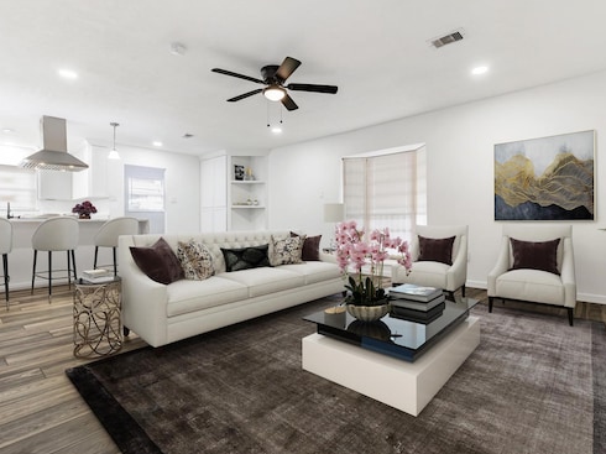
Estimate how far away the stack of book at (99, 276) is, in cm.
255.8
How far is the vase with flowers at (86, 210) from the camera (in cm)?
519.9
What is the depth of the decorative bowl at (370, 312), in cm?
207.4
